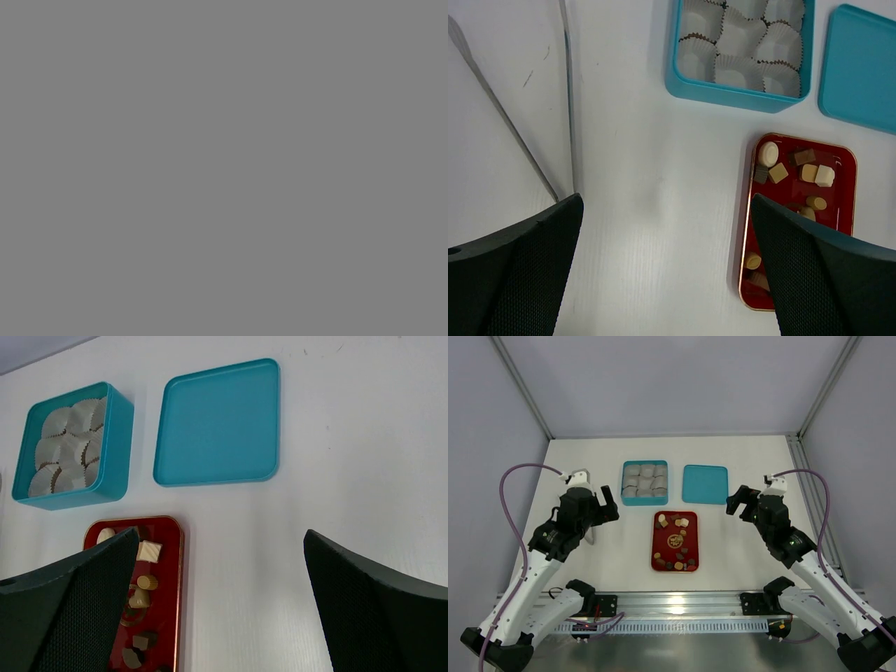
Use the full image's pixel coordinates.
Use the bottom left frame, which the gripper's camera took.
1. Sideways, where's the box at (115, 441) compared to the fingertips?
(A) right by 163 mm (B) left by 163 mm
B
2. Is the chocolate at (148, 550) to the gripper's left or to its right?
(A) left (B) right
A
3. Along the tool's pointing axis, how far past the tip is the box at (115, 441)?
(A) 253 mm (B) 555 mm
A
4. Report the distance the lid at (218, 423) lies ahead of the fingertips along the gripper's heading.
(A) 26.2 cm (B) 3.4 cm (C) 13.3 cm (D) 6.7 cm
A
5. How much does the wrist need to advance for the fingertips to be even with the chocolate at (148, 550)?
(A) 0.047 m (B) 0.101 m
B
